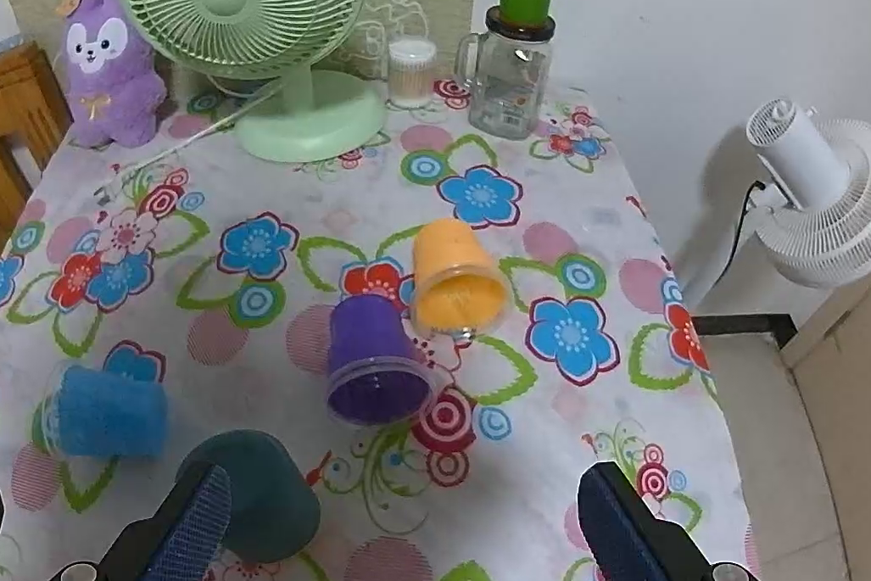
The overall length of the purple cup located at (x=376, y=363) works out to 9 cm.
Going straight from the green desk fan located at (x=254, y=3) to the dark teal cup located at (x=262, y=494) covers 35 cm.
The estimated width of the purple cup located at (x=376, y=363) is 6 cm.
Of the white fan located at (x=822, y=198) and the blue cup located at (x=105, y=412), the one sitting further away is the white fan.
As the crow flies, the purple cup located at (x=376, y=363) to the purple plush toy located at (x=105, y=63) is 48 cm.
